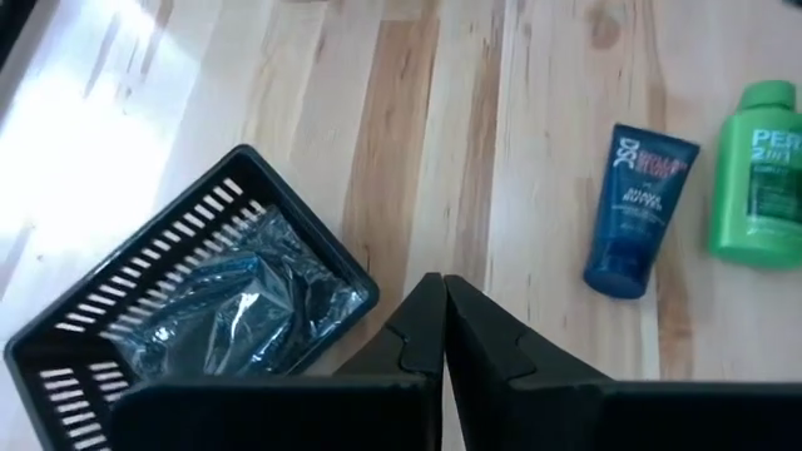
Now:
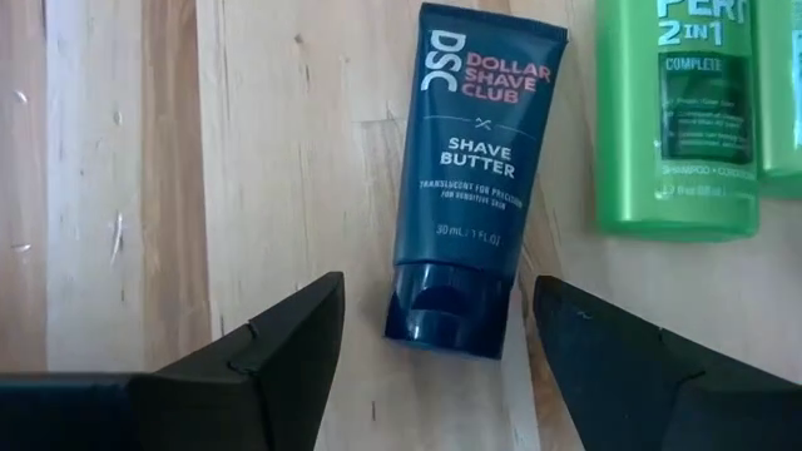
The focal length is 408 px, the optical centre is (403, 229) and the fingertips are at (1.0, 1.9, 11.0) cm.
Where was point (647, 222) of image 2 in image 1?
[738, 246]
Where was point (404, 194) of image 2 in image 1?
[601, 210]
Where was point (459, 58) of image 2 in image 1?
[635, 153]
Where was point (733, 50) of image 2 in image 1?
[796, 166]
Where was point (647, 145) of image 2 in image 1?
[740, 206]
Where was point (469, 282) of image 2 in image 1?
[632, 249]
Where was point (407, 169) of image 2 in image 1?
[603, 200]
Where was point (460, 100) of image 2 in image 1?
[634, 172]
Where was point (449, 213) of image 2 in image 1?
[626, 220]
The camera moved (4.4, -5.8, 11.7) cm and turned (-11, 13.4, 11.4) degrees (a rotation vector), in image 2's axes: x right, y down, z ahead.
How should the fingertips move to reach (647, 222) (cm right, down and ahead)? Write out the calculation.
Match in image 1: (738, 246)
Lens distortion: small
With the camera's turn undone = (738, 246) rotated by (11, -13.4, -11.4) degrees = (598, 120)
Shift in y = 120 - 222 = -102 px
Pixels from centre = 120 - 229 = -109 px
Depth = (focal length * move down - pixels from centre * move ahead) / shift = (408 * (-5.8) - (-109) * 11.7) / (-102) = (-2366.4 - (-1275.3)) / (-102) = -1091.1 / (-102) = 10.7 cm
Right of the camera = (x - centre x) * depth / focal length = (647 - 403) * 10.7 / 408 = 6.4 cm
Down from the camera = (y - centre y) * depth / focal length = (222 - 229) * 10.7 / 408 = -0.2 cm
Offset = (right, down, depth) - fingertips = (6.4, -0.2, 10.7) - (1.0, 1.9, 11.0) = (5.4, -2.1, -0.3) cm
Between the fingers? no
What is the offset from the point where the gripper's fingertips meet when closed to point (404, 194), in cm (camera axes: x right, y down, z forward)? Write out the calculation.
Match in image 1: (601, 210)
Lens distortion: small
With the camera's turn undone = (601, 210) rotated by (11, -13.4, -11.4) degrees = (484, 106)
Shift in y = 106 - 194 = -88 px
Pixels from centre = 106 - 229 = -123 px
Depth = (focal length * move down - pixels from centre * move ahead) / shift = (408 * (-5.8) - (-123) * 11.7) / (-88) = (-2366.4 - (-1439.1)) / (-88) = -927.3 / (-88) = 10.5 cm
Right of the camera = (x - centre x) * depth / focal length = (404 - 403) * 10.5 / 408 = 0.0 cm
Down from the camera = (y - centre y) * depth / focal length = (194 - 229) * 10.5 / 408 = -0.9 cm
Offset = (right, down, depth) - fingertips = (0.0, -0.9, 10.5) - (1.0, 1.9, 11.0) = (-1.0, -2.8, -0.5) cm
Between the fingers? no
